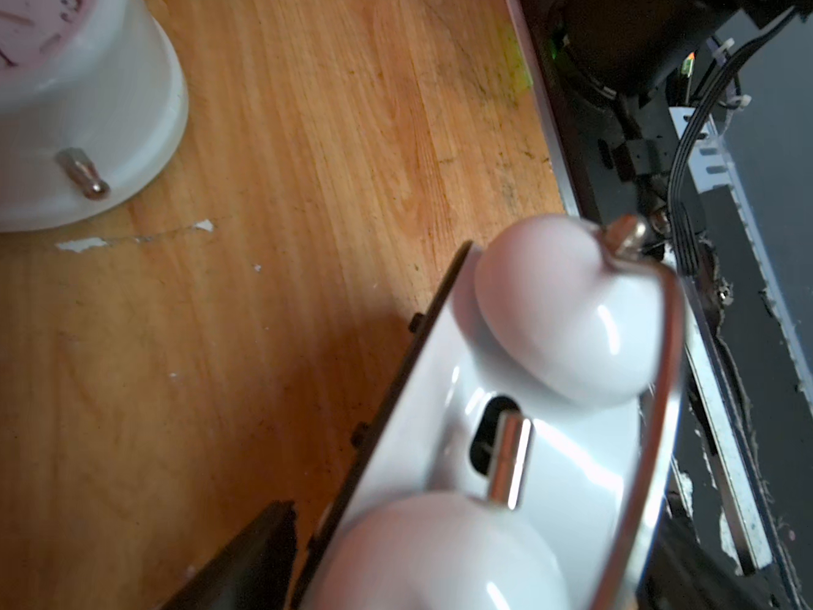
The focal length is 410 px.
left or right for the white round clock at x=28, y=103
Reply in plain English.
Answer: From the hand's current position, the white round clock at x=28, y=103 is to the left.
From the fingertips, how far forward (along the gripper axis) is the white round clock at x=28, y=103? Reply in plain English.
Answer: Counting only the direction the gripper points, the white round clock at x=28, y=103 is ahead of the jaw tips by 1.6 inches.
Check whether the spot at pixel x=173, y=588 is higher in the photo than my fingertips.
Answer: No.
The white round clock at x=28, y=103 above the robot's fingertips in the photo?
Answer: Yes.
